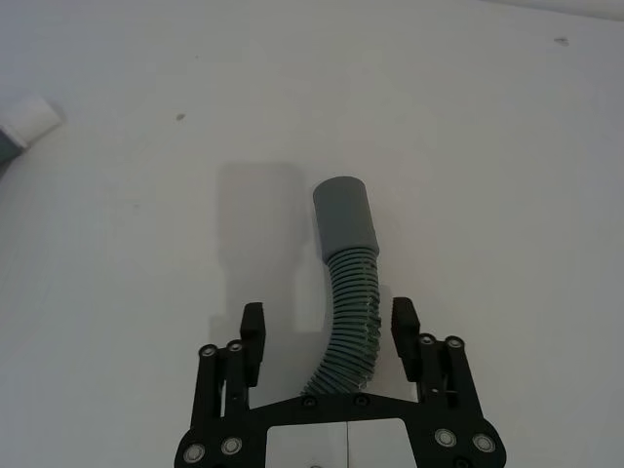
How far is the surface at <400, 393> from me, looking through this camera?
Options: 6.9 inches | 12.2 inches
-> 6.9 inches
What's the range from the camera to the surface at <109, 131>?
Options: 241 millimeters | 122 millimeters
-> 241 millimeters
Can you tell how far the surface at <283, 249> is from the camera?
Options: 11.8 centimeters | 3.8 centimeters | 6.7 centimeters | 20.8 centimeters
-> 20.8 centimeters
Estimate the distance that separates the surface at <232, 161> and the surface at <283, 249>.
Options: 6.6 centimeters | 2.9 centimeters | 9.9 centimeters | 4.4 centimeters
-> 6.6 centimeters
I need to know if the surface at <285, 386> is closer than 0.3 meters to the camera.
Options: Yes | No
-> Yes
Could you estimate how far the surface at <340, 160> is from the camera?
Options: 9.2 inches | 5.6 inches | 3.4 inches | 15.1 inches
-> 9.2 inches
